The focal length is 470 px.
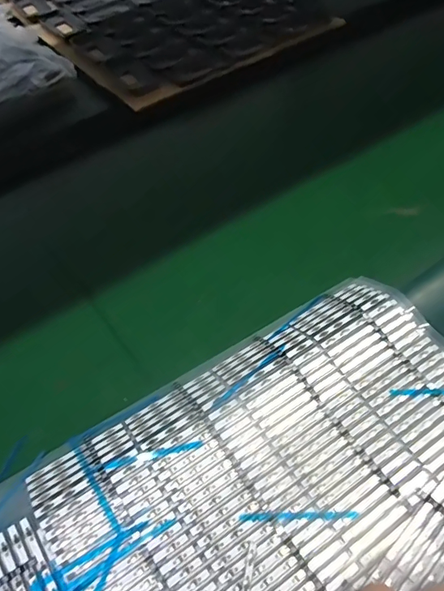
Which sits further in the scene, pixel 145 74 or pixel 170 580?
pixel 145 74

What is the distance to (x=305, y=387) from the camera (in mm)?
279

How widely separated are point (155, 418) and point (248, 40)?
476 millimetres

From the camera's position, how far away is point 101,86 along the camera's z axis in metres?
0.509

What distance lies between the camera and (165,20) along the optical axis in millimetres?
596

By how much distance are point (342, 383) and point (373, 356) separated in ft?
0.095

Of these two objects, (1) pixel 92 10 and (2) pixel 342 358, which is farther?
(1) pixel 92 10

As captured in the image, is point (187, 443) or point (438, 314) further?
point (438, 314)

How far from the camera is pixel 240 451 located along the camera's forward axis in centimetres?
25.8

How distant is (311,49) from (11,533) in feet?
1.933

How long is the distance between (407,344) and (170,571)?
0.640ft

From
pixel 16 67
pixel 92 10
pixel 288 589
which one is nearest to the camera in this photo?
pixel 288 589

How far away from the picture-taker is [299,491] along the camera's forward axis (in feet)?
0.812

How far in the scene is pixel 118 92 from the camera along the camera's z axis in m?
0.500

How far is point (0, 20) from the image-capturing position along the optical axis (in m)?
0.565

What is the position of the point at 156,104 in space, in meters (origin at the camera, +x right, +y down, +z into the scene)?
(-0.068, -0.197, 0.497)

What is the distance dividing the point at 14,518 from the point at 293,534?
146 millimetres

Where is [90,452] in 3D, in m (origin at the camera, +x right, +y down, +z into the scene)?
(-0.075, 0.091, 0.262)

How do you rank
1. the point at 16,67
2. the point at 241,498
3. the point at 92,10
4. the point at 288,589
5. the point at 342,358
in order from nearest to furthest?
the point at 288,589, the point at 241,498, the point at 342,358, the point at 16,67, the point at 92,10

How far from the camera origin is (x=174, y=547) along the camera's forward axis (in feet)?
0.758

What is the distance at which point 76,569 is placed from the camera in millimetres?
224

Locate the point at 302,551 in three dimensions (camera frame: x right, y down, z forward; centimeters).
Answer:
(4.1, 13.0, 23.0)

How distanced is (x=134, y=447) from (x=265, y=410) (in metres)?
0.078
